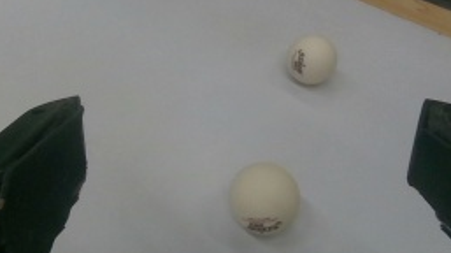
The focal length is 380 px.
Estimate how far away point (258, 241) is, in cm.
22.2
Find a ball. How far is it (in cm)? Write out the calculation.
Position in the image: (264, 194)
Edges: (264, 162), (264, 234)
Span in pixels = 234 − 162 = 72 px
Actual span ≈ 3.9 cm
Distance = focal length × actual span ÷ span in pixels = 380 × 3.9 ÷ 72 = 20.6 cm
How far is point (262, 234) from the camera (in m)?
0.211
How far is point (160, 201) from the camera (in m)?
0.237
